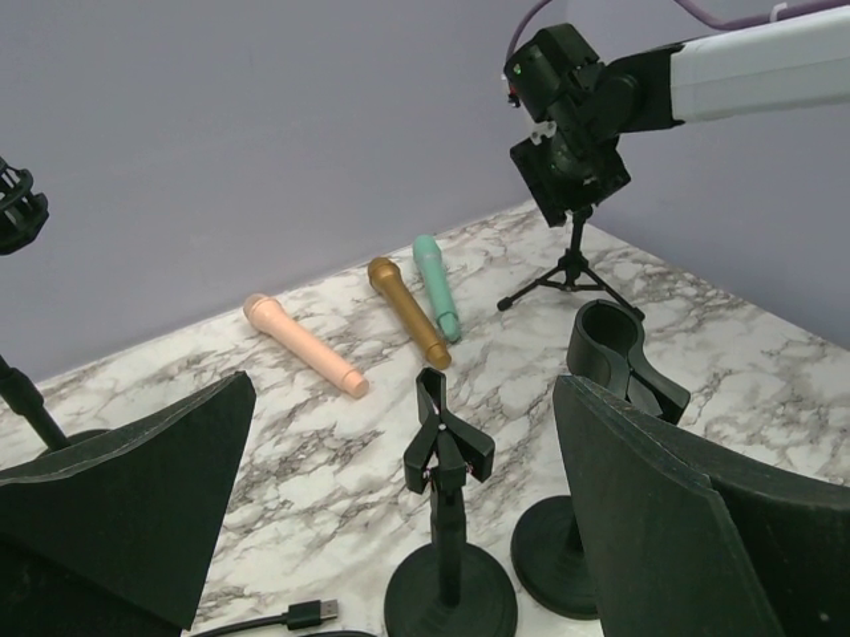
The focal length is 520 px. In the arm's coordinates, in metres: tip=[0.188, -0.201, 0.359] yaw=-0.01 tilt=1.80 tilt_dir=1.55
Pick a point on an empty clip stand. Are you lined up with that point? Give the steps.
Empty clip stand: at (449, 544)
Where the gripper would land if it went straight down: below the image
Gap right in the image: about 0.014 m
Gap up in the image: about 0.086 m
Image right, in the arm's axes = (cos(yaw), sin(yaw)) = (cos(-0.01), sin(-0.01)) = (1.000, -0.010)
Image up, in the arm's axes = (-sin(yaw), cos(yaw)) = (0.010, 1.000)
Move = gap right * image right + gap up * image up = 0.014 * (1.000, -0.010) + 0.086 * (0.010, 1.000) = (0.015, 0.086) m
Target = tip + move = (0.188, -0.201) + (0.015, 0.086) = (0.203, -0.115) m
Length of the move = sqrt(0.015^2 + 0.086^2) = 0.087 m
Lined up (within 0.02 m)? 0.087 >= 0.02, so no
